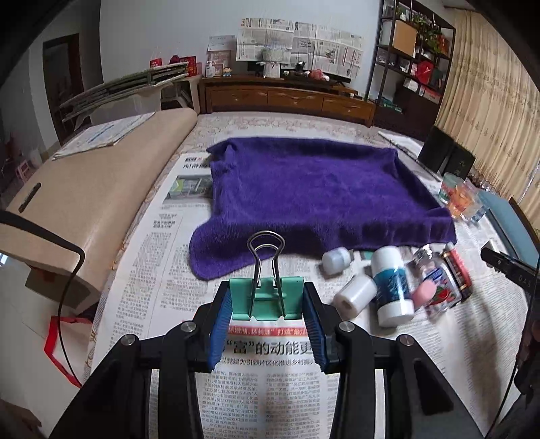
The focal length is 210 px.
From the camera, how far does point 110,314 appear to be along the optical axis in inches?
5.97

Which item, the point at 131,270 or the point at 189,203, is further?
the point at 189,203

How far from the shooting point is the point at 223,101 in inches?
67.04

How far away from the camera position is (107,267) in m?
0.178

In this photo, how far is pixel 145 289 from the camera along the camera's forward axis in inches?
6.92

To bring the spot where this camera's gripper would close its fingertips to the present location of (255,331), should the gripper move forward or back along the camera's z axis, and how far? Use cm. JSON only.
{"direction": "forward", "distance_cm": 3.0}

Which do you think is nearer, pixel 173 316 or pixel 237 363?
pixel 237 363

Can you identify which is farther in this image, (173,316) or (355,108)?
(355,108)

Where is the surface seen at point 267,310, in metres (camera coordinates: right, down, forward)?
(0.001, 0.041, 0.108)

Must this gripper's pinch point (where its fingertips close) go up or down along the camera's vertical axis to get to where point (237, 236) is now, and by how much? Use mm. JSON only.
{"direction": "up", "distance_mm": 33}

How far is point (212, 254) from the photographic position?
0.639 feet

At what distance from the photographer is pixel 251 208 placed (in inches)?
9.71

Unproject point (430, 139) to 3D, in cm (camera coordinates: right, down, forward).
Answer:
(42.5, -24.7, 37.2)

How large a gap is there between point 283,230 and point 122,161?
0.273 metres

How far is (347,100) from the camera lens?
1.696m

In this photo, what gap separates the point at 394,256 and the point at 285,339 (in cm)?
13.0

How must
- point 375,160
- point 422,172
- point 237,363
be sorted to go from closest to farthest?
point 237,363 → point 375,160 → point 422,172

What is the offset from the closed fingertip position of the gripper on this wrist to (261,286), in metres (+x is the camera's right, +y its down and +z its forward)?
(-0.003, -0.007, -0.021)

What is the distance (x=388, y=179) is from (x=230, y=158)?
0.932ft

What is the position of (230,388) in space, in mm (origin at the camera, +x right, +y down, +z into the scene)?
(-28, 118, 127)

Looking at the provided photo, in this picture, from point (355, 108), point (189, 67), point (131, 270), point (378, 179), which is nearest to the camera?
point (131, 270)

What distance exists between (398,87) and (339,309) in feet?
9.628

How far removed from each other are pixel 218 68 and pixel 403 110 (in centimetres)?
218.9

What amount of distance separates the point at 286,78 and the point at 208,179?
1.912 meters

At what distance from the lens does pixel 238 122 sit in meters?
0.476

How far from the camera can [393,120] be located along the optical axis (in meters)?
1.852

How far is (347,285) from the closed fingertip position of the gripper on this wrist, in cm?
8.2
